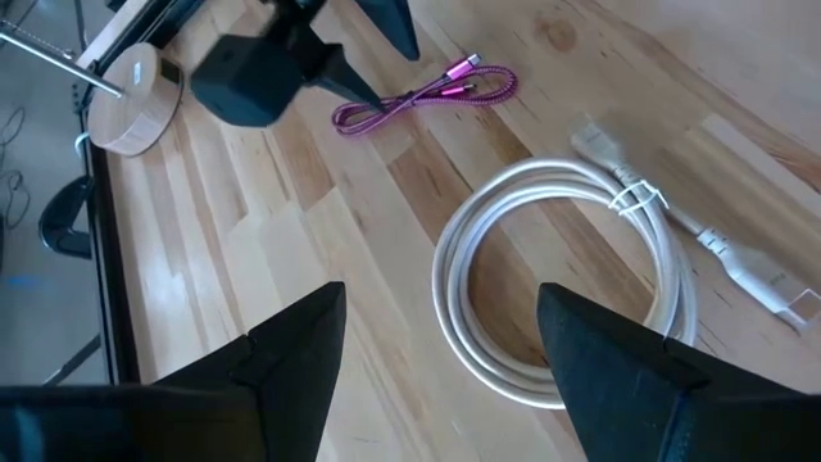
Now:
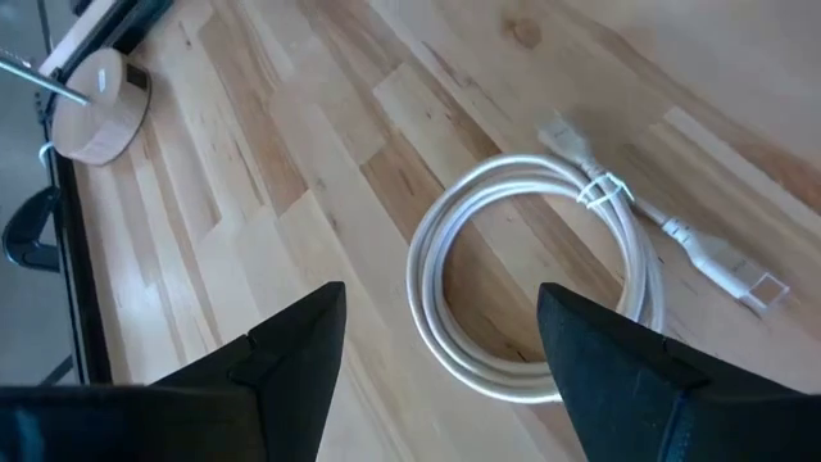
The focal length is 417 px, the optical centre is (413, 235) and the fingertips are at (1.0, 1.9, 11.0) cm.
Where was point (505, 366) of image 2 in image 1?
[529, 371]
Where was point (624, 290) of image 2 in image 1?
[655, 300]
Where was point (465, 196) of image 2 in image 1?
[493, 199]
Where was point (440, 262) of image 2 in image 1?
[466, 264]
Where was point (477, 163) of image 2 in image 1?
[507, 166]
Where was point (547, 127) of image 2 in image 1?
[579, 132]
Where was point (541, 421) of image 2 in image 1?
[562, 426]
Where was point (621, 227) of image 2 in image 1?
[654, 236]
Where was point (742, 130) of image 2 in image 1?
[783, 138]
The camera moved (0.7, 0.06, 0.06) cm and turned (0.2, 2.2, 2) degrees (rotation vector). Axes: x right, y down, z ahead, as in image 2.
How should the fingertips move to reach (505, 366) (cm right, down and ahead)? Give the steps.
Match in image 1: (529, 371)
Lens distortion: small
Without the rotation = (529, 371) rotated by (-0.2, -2.2, -2) degrees = (517, 367)
Shift in x = 517 − 505 = 12 px
Pixels from centre = 517 − 413 = 104 px
Depth = (focal length × move right − pixels from centre × move ahead) ÷ shift = (417 × 0.7 − 104 × 0.06) ÷ 12 = (291.9 − 6.24) ÷ 12 = 285.66 ÷ 12 = 23.8 cm
Right of the camera = (x − centre x) × depth ÷ focal length = (505 − 413) × 23.8 ÷ 417 = 5.3 cm
Down from the camera = (y − centre y) × depth ÷ focal length = (366 − 235) × 23.8 ÷ 417 = 7.5 cm
Offset = (right, down, depth) − fingertips = (5.3, 7.5, 23.8) − (1.0, 1.9, 11.0) = (4.3, 5.6, 12.8) cm
Between the fingers? no
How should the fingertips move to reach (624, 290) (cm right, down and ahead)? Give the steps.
Match in image 1: (655, 300)
Lens distortion: small, but the parallax is too slight for a reliable depth
Depth ≈ 21.3 cm
Right of the camera = (x − centre x) × depth ÷ focal length = (624 − 413) × 21.3 ÷ 417 = 10.8 cm
Down from the camera = (y − centre y) × depth ÷ focal length = (290 − 235) × 21.3 ÷ 417 = 2.8 cm
Offset = (right, down, depth) − fingertips = (10.8, 2.8, 21.3) − (1.0, 1.9, 11.0) = (9.8, 0.9, 10.3) cm
Between the fingers? no
